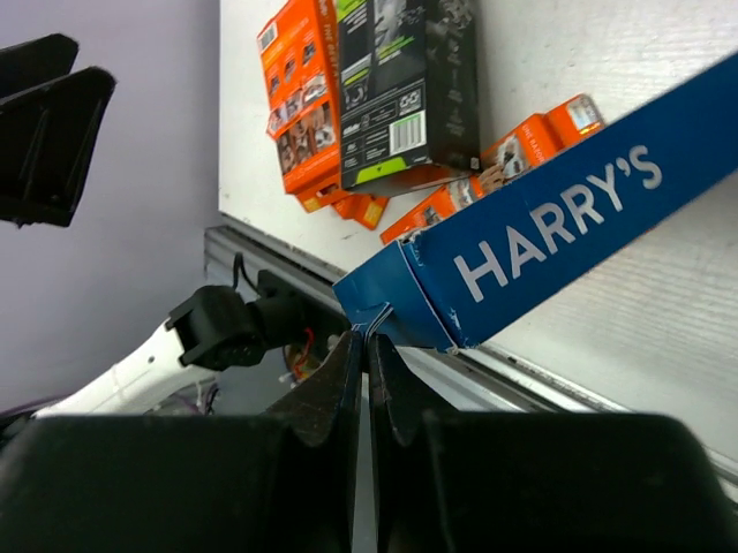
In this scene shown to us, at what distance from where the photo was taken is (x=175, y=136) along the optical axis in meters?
0.685

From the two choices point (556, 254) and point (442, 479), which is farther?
point (556, 254)

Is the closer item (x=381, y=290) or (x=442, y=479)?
(x=442, y=479)

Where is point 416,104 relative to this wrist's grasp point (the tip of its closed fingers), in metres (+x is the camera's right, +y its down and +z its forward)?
(0.036, -0.131, 0.147)

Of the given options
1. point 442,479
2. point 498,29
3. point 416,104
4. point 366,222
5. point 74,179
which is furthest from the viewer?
point 366,222

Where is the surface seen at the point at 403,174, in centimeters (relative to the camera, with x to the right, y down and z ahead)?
(2.5, -7.0, 31.9)

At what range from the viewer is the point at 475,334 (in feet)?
0.412

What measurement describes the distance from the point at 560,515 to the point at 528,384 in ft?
1.123

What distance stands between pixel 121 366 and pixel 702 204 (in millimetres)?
523

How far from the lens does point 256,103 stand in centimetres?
59.0

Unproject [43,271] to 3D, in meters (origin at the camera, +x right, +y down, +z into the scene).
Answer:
(-0.450, -0.005, 0.625)

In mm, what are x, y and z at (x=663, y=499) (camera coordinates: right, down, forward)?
(20, 15, 30)

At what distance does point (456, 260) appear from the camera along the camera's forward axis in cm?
12.9

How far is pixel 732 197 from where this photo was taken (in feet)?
0.783

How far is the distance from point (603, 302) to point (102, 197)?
25.66 inches

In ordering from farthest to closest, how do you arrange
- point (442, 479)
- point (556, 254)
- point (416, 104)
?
point (416, 104) > point (556, 254) > point (442, 479)

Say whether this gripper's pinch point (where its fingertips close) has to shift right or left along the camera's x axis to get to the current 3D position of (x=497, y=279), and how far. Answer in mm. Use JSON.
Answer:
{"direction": "right", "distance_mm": 40}

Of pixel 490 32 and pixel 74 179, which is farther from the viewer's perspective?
pixel 490 32

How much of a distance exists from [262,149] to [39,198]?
37.5cm

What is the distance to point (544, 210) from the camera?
13.2 cm

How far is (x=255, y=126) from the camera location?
1.971 feet

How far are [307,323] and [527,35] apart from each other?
14.98 inches

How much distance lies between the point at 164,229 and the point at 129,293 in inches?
4.50

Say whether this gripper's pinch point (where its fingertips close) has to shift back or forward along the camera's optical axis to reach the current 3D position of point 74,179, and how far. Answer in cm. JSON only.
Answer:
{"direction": "forward", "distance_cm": 9.9}

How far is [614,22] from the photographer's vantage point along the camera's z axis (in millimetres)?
270

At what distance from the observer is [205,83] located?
689 millimetres

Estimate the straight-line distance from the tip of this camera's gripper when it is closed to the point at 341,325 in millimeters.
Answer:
360
